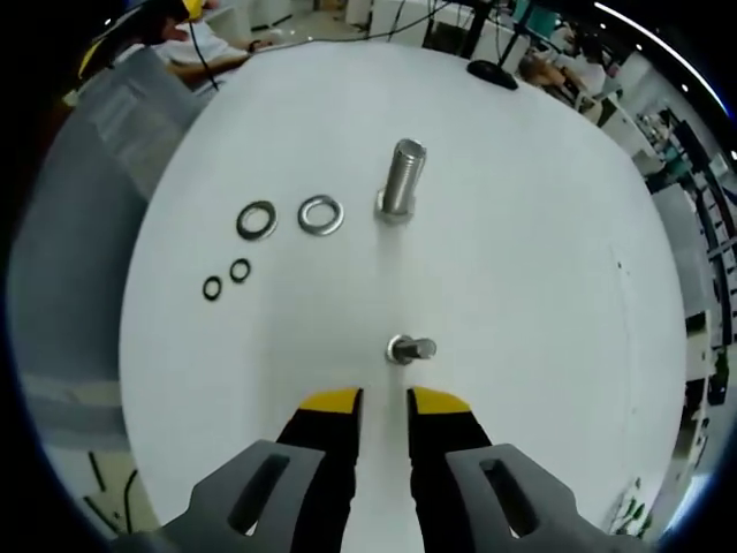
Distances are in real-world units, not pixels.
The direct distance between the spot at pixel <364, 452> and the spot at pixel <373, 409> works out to 1.3 inches.
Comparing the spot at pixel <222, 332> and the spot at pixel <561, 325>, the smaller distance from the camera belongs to the spot at pixel <222, 332>.
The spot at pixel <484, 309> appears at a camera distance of 6.7 inches.
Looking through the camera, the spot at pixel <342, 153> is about 7.8 inches away.
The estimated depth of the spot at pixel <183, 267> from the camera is 6.1 inches.
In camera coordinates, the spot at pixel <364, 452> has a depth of 5.3 inches.
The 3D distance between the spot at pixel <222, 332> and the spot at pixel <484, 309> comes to 7.5 inches.
